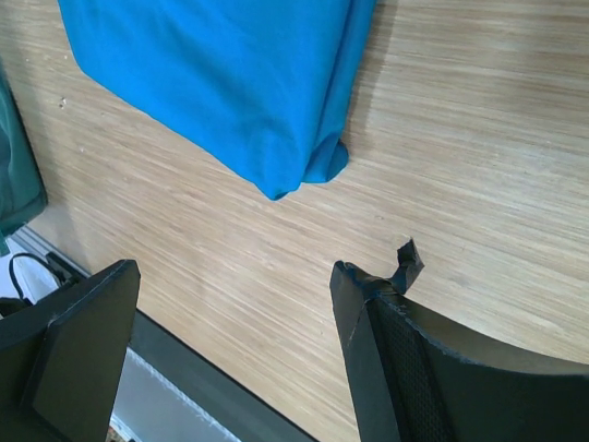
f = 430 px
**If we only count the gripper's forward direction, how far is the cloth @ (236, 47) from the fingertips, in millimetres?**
Something like 122 mm.

